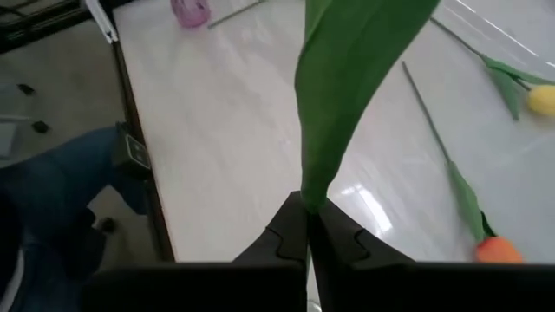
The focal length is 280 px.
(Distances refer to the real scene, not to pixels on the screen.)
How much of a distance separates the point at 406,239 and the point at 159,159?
365 mm

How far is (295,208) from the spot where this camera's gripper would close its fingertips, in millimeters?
23

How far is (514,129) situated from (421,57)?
17.0 centimetres

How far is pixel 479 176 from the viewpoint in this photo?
34.6cm

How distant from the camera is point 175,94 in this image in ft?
1.62

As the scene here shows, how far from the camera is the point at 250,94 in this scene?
18.41 inches

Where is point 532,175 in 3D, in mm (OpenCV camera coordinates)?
(306, 21, 336)

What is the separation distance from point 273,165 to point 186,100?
8.16 inches

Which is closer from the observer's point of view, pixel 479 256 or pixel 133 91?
pixel 479 256

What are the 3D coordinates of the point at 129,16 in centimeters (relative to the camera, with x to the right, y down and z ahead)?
(-34.4, -32.2, 63.0)

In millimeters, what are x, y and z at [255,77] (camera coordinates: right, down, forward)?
(-44, -139, 483)

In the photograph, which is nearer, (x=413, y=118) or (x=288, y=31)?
(x=413, y=118)

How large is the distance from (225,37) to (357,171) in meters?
0.37

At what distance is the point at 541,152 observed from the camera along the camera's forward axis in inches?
13.64

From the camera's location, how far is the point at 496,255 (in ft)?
0.95

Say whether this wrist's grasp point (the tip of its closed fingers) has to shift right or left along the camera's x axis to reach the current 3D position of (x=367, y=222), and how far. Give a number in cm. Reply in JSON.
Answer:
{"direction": "right", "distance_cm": 9.6}

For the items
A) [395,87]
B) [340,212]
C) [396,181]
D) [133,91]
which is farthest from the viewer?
[133,91]

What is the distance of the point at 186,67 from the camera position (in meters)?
0.52

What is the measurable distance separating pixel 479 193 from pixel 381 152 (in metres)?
0.12

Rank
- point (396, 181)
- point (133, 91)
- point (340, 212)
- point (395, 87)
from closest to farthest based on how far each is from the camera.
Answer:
1. point (340, 212)
2. point (396, 181)
3. point (395, 87)
4. point (133, 91)

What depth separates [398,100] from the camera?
0.41 meters

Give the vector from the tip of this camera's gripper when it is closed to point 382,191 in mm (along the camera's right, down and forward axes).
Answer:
(120, 25, 248)

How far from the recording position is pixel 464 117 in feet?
1.27

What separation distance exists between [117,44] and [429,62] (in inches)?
23.80

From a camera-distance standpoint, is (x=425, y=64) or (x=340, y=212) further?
(x=425, y=64)

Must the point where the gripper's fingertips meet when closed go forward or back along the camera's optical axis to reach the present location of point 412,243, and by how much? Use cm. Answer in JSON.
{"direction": "forward", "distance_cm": 21.4}

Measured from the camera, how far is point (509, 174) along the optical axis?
0.34 meters
